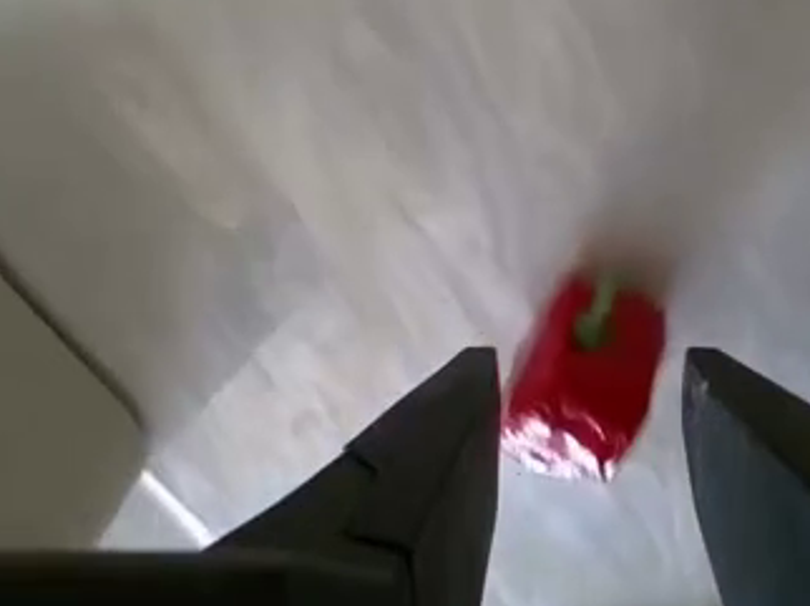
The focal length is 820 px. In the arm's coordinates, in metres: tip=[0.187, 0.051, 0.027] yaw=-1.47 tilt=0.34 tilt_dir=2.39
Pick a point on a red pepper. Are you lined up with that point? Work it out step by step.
Red pepper: at (589, 358)
Going straight down, the gripper lands at: (645, 235)
Offset right in the image ≈ -0.006 m
Offset up in the image ≈ -0.016 m
Image right, in the arm's axes = (cos(yaw), sin(yaw)) = (cos(-1.47), sin(-1.47)) = (0.101, -0.995)
Image up, in the arm's axes = (-sin(yaw), cos(yaw)) = (0.995, 0.101)
Move = offset right × image right + offset up × image up = -0.006 × (0.101, -0.995) + (-0.016) × (0.995, 0.101) = (-0.017, 0.004) m
New position = tip + move = (0.187, 0.051) + (-0.017, 0.004) = (0.170, 0.055) m
Distance to move = √((-0.017)² + 0.004²) = 0.017 m
Lined up (within 0.02 m)? 0.017 < 0.02, so yes
